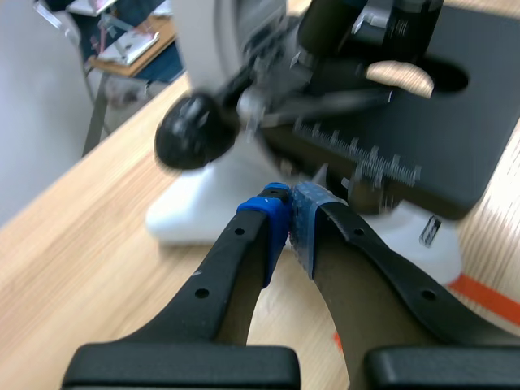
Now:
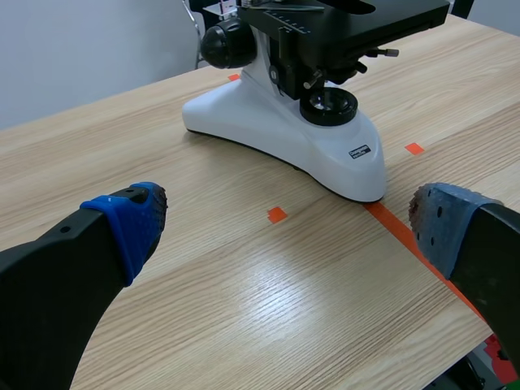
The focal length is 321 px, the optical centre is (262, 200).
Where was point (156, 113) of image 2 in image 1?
[100, 222]
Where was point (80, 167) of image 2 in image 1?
[34, 363]
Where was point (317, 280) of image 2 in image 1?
out of view
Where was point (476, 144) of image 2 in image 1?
hidden
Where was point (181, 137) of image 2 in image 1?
[156, 253]
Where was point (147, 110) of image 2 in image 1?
[84, 220]
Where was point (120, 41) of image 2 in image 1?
out of view
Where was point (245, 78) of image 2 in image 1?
[223, 159]
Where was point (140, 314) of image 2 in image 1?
out of view
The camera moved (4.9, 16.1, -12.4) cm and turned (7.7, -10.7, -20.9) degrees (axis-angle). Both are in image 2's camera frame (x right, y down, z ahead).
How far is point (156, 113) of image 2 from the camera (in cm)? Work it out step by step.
Match in image 1: (100, 222)
Lens distortion: small
Corrected for the turn = (100, 222) rotated by (-7.7, 10.7, 20.9) degrees = (163, 216)
Parallax in y = 216 - 113 = 103 px
Pixels from centre = 216 - 200 = 16 px
Depth = (focal length · move down - pixels from centre · move ahead) / parallax = (321 · 16.1 - 16 · (-12.4)) / 103 = (5168.1 - (-198.4)) / 103 = 5366.5 / 103 = 52.1 cm
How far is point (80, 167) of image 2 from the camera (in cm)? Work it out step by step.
Match in image 1: (34, 363)
Lens distortion: small
Corrected for the turn = (34, 363) rotated by (-7.7, 10.7, 20.9) degrees = (58, 317)
Parallax in y = 317 - 167 = 150 px
Pixels from centre = 317 - 200 = 117 px
Depth = (focal length · move down - pixels from centre · move ahead) / parallax = (321 · 16.1 - 117 · (-12.4)) / 150 = (5168.1 - (-1450.8)) / 150 = 6618.9 / 150 = 44.1 cm
